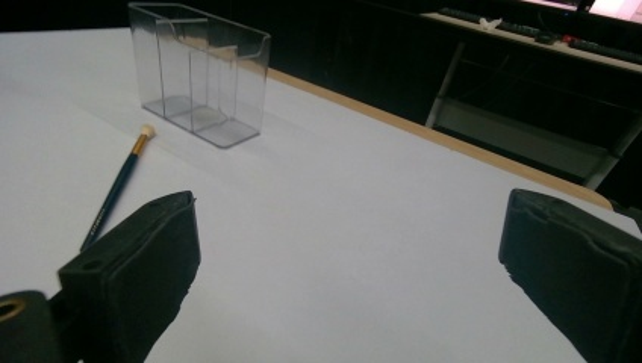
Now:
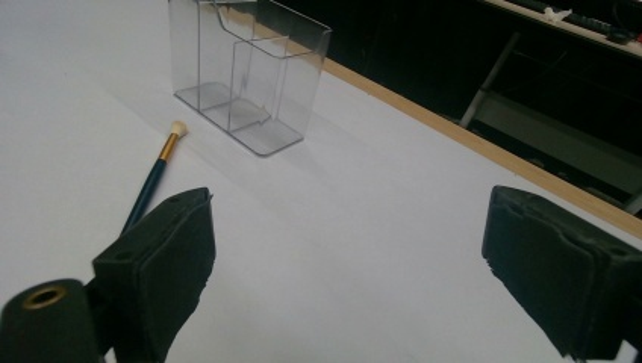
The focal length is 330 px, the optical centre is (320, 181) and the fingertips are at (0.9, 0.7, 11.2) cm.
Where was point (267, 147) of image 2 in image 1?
[226, 140]
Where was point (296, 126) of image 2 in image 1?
[251, 123]
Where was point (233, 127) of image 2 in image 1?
[197, 128]
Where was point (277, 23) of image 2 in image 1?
[227, 36]
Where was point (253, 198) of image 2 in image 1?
[216, 179]
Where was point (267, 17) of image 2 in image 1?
[218, 33]
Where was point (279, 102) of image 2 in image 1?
[235, 102]
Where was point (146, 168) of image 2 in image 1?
[118, 164]
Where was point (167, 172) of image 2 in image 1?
[139, 164]
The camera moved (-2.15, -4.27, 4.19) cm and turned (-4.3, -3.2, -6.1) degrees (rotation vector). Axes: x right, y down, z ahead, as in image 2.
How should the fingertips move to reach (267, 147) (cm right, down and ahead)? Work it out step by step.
In image 1: (226, 140)
Lens distortion: small
Corrected for the turn = (226, 140) rotated by (4.3, 3.2, 6.1) degrees = (251, 107)
Disparity in y = 107 - 147 = -40 px
Pixels from centre = 107 - 181 = -74 px
Depth = (focal length * move down - pixels from centre * move ahead) / disparity = (330 * (-4.27) - (-74) * 4.19) / (-40) = (-1409.1 - (-310.06)) / (-40) = -1099.04 / (-40) = 27.5 cm
Right of the camera = (x - centre x) * depth / focal length = (267 - 320) * 27.5 / 330 = -4.4 cm
Down from the camera = (y - centre y) * depth / focal length = (147 - 181) * 27.5 / 330 = -2.8 cm
From the fingertips = (right, down, depth) - fingertips = (-4.4, -2.8, 27.5) - (0.9, 0.7, 11.2) = (-5.3, -3.5, 16.3) cm
Between the fingers? no
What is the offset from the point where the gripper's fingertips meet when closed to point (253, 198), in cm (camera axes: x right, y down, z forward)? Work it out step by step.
In image 1: (216, 179)
Lens distortion: small
Corrected for the turn = (216, 179) rotated by (4.3, 3.2, 6.1) degrees = (238, 144)
Disparity in y = 144 - 198 = -54 px
Pixels from centre = 144 - 181 = -37 px
Depth = (focal length * move down - pixels from centre * move ahead) / disparity = (330 * (-4.27) - (-37) * 4.19) / (-54) = (-1409.1 - (-155.03)) / (-54) = -1254.07 / (-54) = 23.2 cm
Right of the camera = (x - centre x) * depth / focal length = (253 - 320) * 23.2 / 330 = -4.7 cm
Down from the camera = (y - centre y) * depth / focal length = (198 - 181) * 23.2 / 330 = 1.2 cm
From the fingertips = (right, down, depth) - fingertips = (-4.7, 1.2, 23.2) - (0.9, 0.7, 11.2) = (-5.6, 0.5, 12.0) cm
Between the fingers? no
